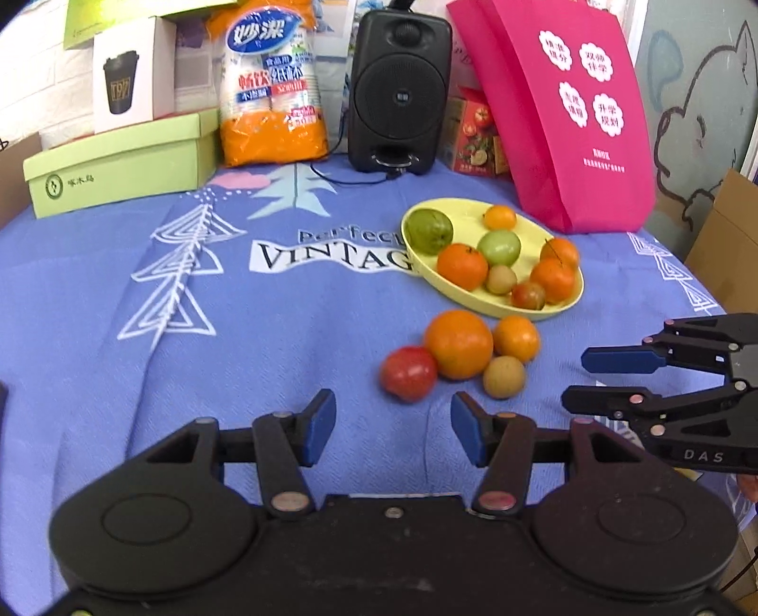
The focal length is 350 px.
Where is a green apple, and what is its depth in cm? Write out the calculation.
Pixel: (501, 247)
Edge pixels: (486, 233), (515, 262)
Span in the image = sqrt((515 - 486)**2 + (262 - 233)**2) = 41 px
Actual span ~ 3.6 cm
Depth = focal length * actual span / span in the image = 350 * 3.6 / 41 = 30.7 cm
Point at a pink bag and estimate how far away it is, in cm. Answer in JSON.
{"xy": [554, 67], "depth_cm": 37.6}
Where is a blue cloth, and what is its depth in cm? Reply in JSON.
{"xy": [259, 289], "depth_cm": 24.6}
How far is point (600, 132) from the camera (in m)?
0.42
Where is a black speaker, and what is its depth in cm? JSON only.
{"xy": [401, 60], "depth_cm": 35.5}
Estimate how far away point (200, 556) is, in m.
0.04
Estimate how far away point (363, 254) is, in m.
0.30
